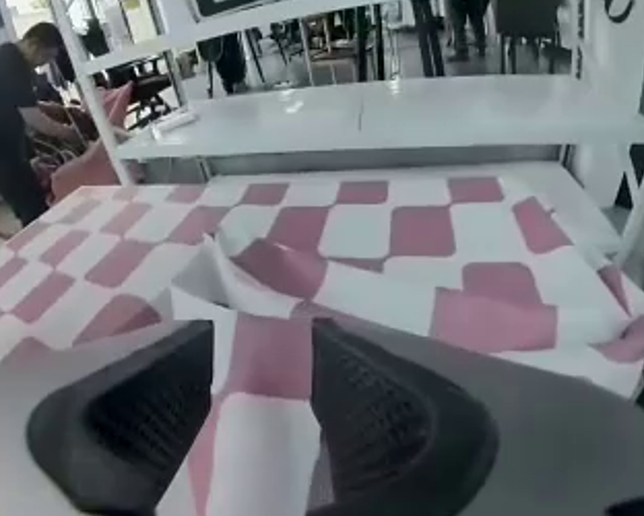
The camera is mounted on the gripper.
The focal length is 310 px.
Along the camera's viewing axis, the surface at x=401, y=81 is 119.5 cm out.
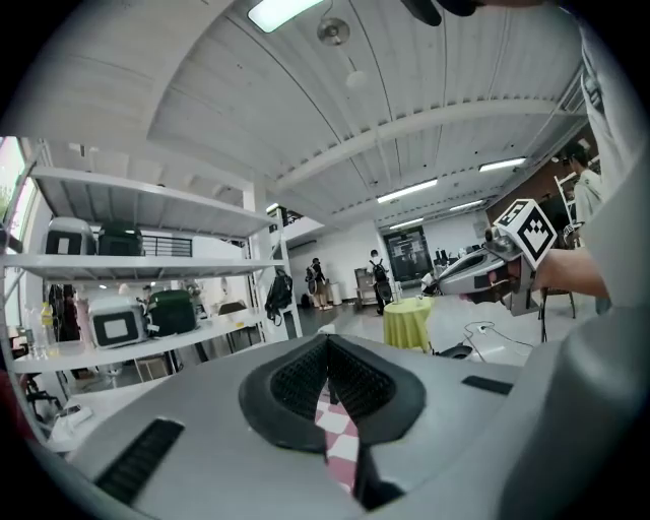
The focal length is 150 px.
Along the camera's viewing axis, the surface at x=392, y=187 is 309.5 cm out.
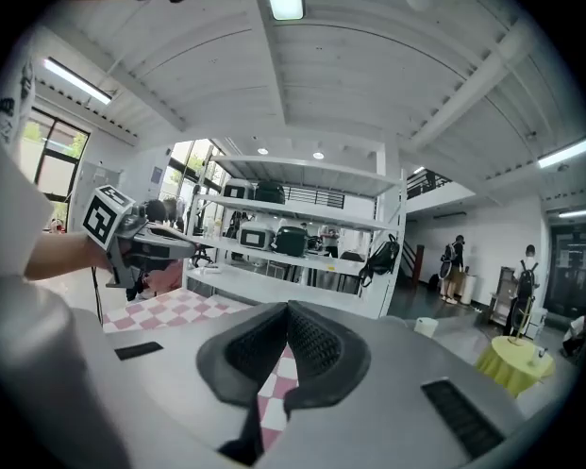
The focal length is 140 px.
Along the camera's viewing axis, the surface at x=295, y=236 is 128.3 cm out.
